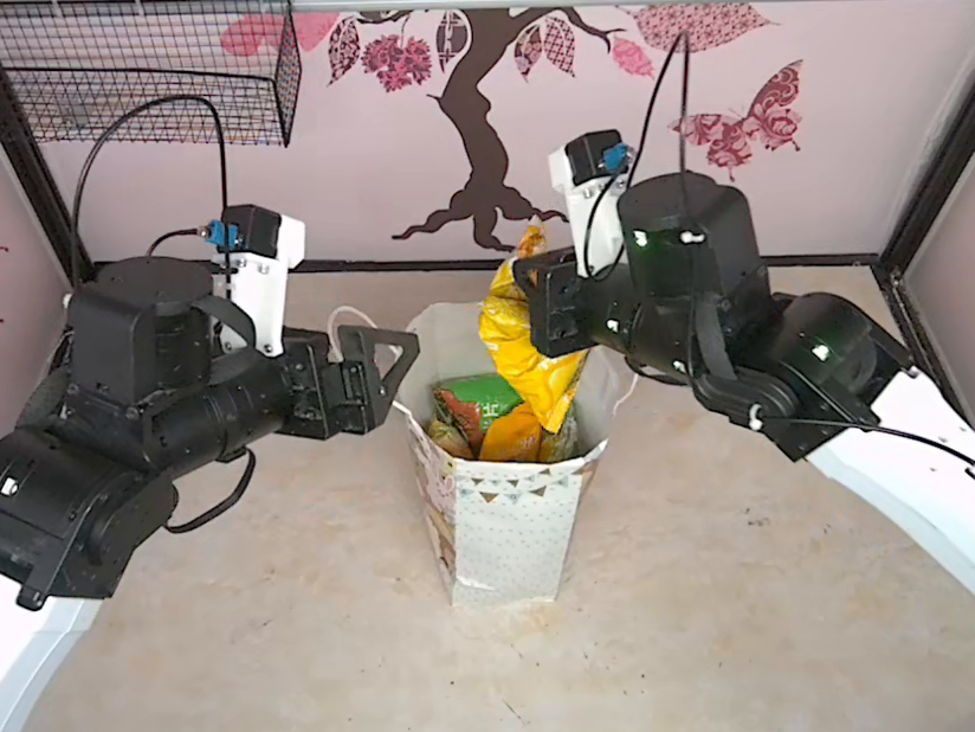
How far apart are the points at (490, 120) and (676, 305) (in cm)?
68.7
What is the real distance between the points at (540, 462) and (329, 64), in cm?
58.9
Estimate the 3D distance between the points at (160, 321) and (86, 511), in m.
0.096
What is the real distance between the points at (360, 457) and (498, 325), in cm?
47.6
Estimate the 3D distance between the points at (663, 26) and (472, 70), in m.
0.231
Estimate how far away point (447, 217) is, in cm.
122.1
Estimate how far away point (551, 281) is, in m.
0.569
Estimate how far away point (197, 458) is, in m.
0.487
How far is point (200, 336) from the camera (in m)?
0.450
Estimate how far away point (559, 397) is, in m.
0.658
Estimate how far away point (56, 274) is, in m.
1.238
